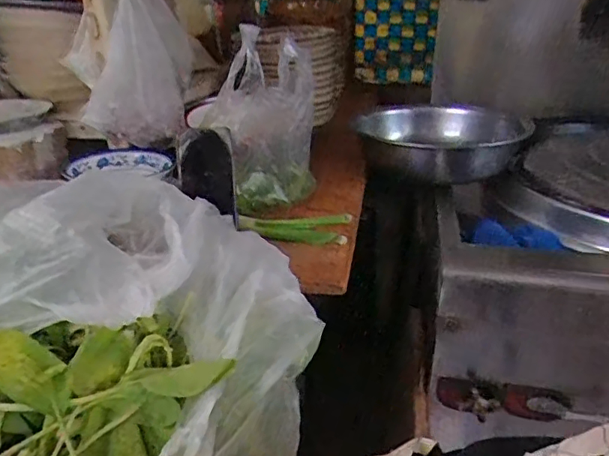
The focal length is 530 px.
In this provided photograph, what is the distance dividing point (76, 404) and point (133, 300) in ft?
0.301

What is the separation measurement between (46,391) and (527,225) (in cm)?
80.9

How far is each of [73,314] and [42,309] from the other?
0.078ft

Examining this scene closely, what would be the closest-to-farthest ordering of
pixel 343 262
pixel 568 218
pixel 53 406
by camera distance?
pixel 53 406, pixel 343 262, pixel 568 218

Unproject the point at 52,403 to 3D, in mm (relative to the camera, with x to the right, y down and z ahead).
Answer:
(-188, 132, 397)

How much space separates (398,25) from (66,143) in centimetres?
113.4

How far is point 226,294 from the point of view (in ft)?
1.708

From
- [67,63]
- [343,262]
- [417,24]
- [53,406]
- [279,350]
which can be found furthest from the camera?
[417,24]

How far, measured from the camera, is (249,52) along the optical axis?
0.796 m

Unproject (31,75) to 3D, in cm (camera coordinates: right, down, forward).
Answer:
(-41.5, -23.2, 80.6)

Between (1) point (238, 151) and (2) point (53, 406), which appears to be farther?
(1) point (238, 151)

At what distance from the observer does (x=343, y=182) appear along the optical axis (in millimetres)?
909

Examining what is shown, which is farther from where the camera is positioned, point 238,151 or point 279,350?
point 238,151

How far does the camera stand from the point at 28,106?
834 mm

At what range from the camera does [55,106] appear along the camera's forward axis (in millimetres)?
822

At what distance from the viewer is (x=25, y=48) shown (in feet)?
2.583

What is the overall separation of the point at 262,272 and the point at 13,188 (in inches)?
11.01

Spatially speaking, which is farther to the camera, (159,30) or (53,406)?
(159,30)

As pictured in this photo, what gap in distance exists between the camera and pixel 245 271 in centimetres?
54.6

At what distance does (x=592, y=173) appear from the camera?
1010 mm

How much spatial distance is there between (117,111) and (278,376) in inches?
17.65

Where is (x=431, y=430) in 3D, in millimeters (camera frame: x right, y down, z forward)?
(198, 314, 824)

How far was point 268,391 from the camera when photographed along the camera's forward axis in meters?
0.438
